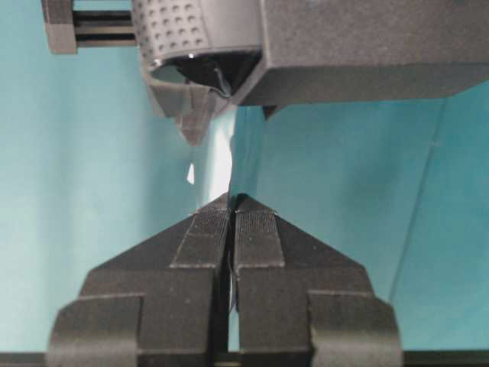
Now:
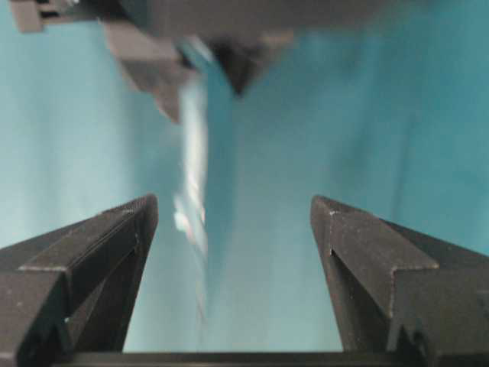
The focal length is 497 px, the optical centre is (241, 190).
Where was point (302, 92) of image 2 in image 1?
[324, 122]
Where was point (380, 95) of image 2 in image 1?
[403, 132]
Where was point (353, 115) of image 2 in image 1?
[373, 149]
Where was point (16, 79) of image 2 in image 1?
[34, 79]
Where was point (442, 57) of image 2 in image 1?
[471, 101]
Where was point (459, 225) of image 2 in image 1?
[465, 268]
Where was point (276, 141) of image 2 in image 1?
[292, 167]
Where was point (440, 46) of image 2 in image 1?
[470, 90]
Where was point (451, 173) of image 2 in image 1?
[464, 216]
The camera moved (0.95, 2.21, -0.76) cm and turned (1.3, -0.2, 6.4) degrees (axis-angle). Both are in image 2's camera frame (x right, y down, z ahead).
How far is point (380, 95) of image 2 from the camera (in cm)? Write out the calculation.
In image 1: (403, 132)
Lens distortion: small
Without the rotation = (403, 132) rotated by (-1.3, 0.2, -6.4) degrees = (398, 126)
Shift in y = 126 − 95 = 31 px
Pixels from centre = 126 − 190 = -64 px
Depth = (focal length × move down − pixels from centre × move ahead) / shift = (497 × 2.21 − (-64) × (-0.76)) / 31 = (1098.37 − 48.64) / 31 = 1049.73 / 31 = 33.9 cm
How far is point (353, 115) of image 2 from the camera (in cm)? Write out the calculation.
In image 1: (373, 149)
Lens distortion: small
Without the rotation = (373, 149) rotated by (-1.3, 0.2, -6.4) degrees = (370, 146)
Shift in y = 146 − 115 = 31 px
Pixels from centre = 146 − 190 = -44 px
Depth = (focal length × move down − pixels from centre × move ahead) / shift = (497 × 2.21 − (-44) × (-0.76)) / 31 = (1098.37 − 33.44) / 31 = 1064.93 / 31 = 34.4 cm
